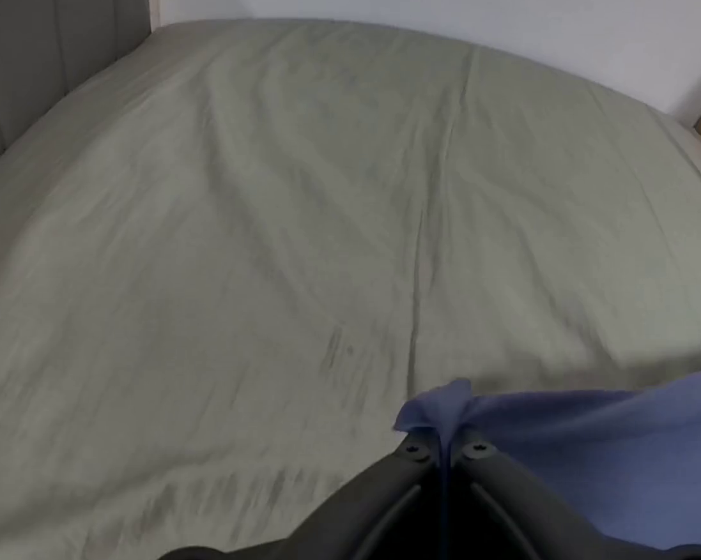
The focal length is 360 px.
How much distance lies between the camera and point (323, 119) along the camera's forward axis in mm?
370

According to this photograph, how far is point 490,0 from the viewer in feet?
1.954

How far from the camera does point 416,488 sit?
0.075m

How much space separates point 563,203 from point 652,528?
0.300m

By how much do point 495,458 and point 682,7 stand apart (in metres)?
1.109

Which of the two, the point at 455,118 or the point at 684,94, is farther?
the point at 684,94

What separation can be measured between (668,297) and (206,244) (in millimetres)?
397

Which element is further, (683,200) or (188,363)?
(683,200)

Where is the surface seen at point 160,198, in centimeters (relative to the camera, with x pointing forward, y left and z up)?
(28.3, 16.4, 6.6)

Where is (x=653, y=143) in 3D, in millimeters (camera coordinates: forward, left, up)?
(485, -555, 270)

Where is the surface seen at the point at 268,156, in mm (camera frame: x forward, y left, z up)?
(322, 79, 111)

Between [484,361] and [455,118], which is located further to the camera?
[455,118]

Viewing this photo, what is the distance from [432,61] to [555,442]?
0.598 meters

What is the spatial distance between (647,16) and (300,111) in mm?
880

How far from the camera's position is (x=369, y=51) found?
1.760 ft

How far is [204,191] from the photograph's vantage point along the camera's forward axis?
0.289m

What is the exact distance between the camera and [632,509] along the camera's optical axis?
0.130m

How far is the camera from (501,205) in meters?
0.300

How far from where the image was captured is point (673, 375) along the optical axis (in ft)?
0.641

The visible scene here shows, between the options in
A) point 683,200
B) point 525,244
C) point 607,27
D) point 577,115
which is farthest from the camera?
point 607,27

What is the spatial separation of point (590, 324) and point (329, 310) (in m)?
0.188

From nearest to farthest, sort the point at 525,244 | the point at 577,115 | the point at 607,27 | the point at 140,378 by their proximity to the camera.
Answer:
the point at 140,378 < the point at 525,244 < the point at 577,115 < the point at 607,27

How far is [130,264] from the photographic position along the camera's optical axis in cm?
24.1
